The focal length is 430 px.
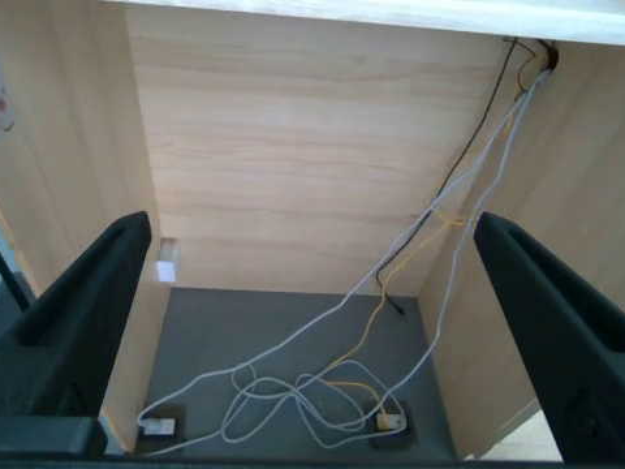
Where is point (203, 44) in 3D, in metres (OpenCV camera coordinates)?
(-0.193, -0.334, 0.779)

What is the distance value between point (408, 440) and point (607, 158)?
72.9 centimetres

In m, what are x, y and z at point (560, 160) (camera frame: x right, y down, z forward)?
(0.411, -0.122, 0.770)

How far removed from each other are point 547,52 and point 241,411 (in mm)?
962

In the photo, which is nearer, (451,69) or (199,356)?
(451,69)

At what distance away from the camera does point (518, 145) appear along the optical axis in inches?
34.74

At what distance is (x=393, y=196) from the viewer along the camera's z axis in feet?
3.44

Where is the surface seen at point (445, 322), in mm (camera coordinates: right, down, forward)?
(330, 221, 1123)

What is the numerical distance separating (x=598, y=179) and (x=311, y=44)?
1.662 feet

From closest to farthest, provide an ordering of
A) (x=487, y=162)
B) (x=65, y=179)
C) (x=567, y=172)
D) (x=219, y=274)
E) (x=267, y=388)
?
1. (x=65, y=179)
2. (x=567, y=172)
3. (x=487, y=162)
4. (x=267, y=388)
5. (x=219, y=274)

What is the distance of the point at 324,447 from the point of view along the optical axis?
100.7cm

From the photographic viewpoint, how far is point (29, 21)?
454 millimetres

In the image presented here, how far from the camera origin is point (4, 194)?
42.5cm

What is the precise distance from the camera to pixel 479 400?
96.2 cm

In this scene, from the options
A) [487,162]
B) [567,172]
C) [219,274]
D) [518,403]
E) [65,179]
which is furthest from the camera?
[219,274]

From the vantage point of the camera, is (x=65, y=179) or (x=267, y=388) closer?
(x=65, y=179)

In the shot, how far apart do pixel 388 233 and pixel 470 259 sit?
20.3cm

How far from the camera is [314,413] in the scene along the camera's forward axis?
104.7 cm

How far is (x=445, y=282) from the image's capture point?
3.720 ft

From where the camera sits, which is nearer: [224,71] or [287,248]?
[224,71]

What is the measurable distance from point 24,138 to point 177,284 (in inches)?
31.72

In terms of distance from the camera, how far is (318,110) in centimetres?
88.3

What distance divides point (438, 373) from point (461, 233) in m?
0.37
